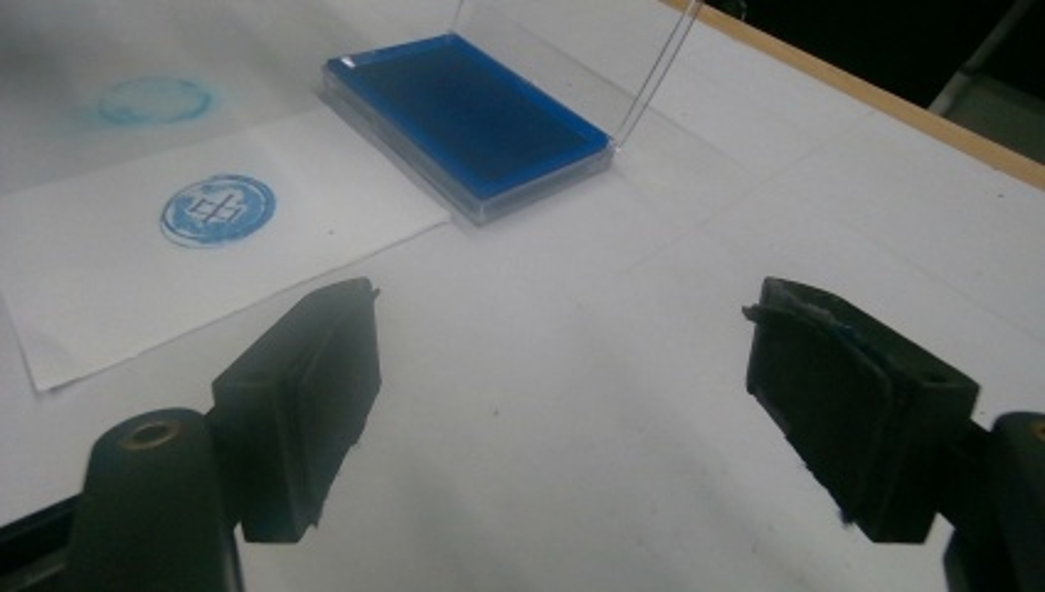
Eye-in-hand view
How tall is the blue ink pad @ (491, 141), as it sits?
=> It's 1.6 centimeters tall.
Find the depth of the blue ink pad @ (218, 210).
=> 21.7 centimeters from the camera.
